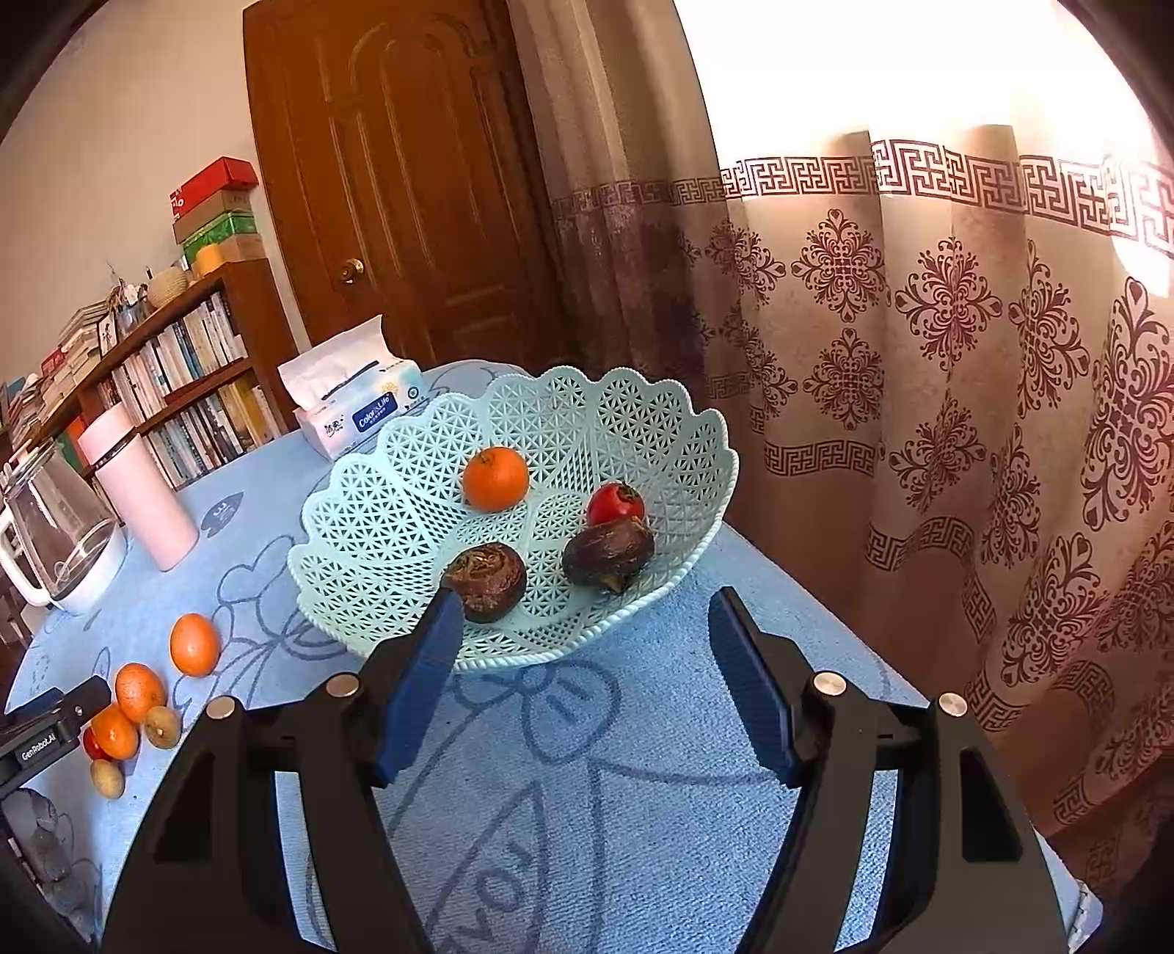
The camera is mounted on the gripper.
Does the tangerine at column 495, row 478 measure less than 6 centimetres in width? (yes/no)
yes

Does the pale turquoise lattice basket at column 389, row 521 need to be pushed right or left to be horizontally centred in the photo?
right

